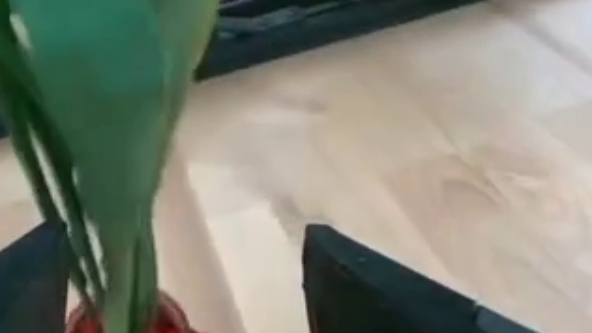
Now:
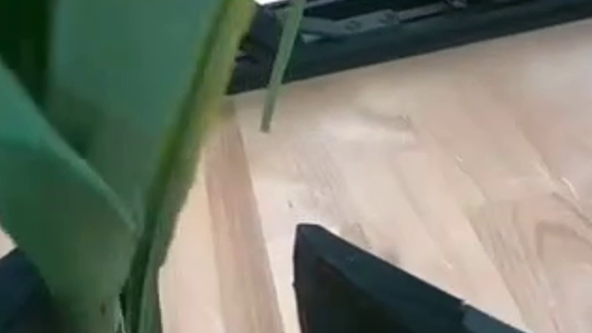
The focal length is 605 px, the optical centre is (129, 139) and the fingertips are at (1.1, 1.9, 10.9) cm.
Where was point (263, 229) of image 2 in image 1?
[202, 207]
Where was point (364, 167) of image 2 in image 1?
[286, 146]
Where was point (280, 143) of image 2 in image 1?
[208, 132]
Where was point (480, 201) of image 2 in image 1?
[391, 166]
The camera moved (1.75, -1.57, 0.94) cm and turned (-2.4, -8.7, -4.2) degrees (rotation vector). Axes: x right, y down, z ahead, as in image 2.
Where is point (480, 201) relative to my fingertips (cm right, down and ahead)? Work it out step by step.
In image 1: (391, 166)
Lens distortion: small
Without the rotation = (391, 166) rotated by (2.4, 8.7, 4.2) degrees = (506, 166)
Disparity in y = 166 − 201 = -35 px
Pixels from centre = 166 − 139 = 27 px
Depth = (focal length × move down − pixels from centre × move ahead) / disparity = (605 × (-1.57) − 27 × 0.94) / (-35) = (-949.85 − 25.38) / (-35) = -975.23 / (-35) = 27.9 cm
Right of the camera ≈ 16.4 cm
Down from the camera ≈ 2.9 cm
From the fingertips = (right, down, depth) − fingertips = (16.4, 2.9, 27.9) − (1.1, 1.9, 10.9) = (15.3, 1.0, 17.0) cm
Between the fingers? no
